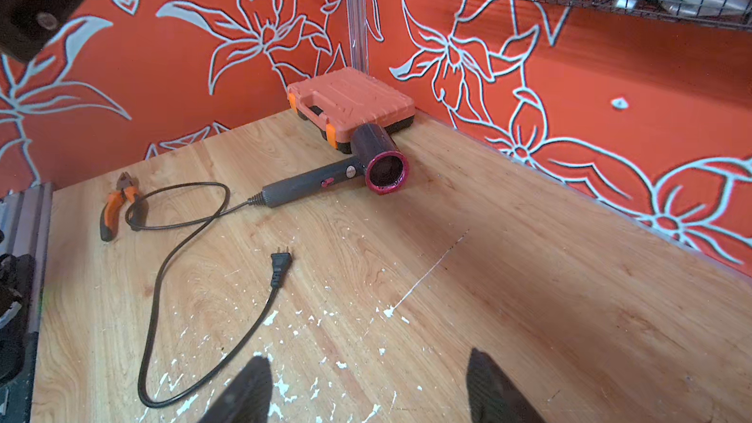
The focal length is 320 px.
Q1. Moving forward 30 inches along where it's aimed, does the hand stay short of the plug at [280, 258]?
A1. Nope.

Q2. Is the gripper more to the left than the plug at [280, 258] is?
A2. Nope.

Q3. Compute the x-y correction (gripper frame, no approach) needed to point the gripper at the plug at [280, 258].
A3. Left: 4.9 inches; down: 7.1 inches.

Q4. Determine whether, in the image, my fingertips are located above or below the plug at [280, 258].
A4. Below.

